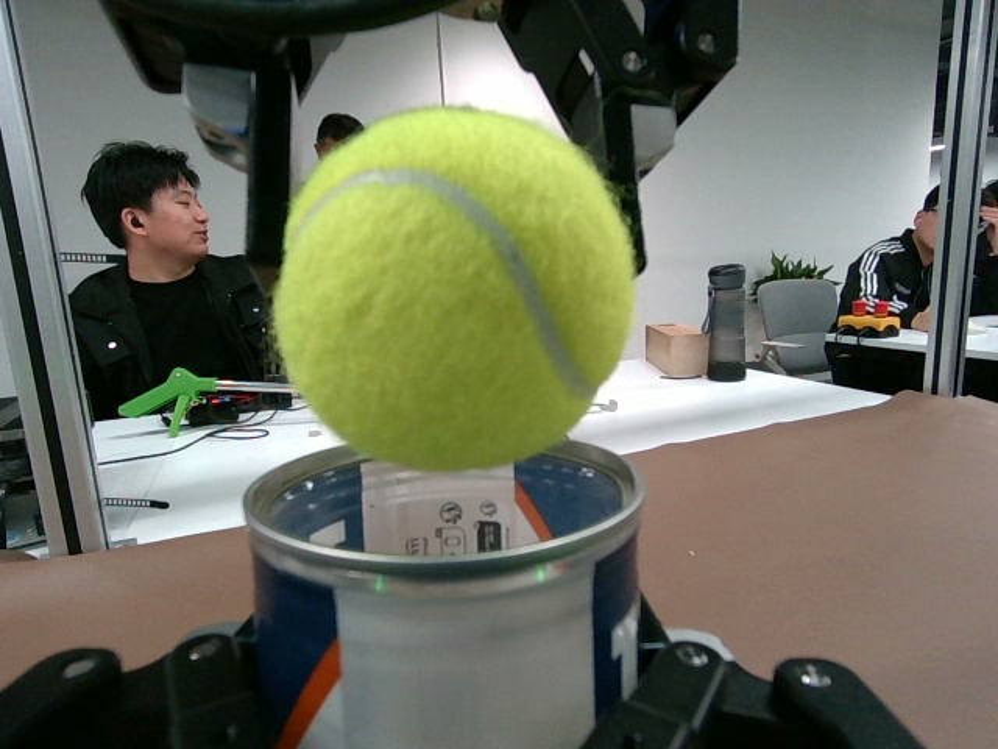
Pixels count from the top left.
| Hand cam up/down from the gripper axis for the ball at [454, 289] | up |
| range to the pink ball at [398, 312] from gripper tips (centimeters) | Pink ball not found |
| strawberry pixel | Can't see any strawberry |
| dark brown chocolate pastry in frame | No |
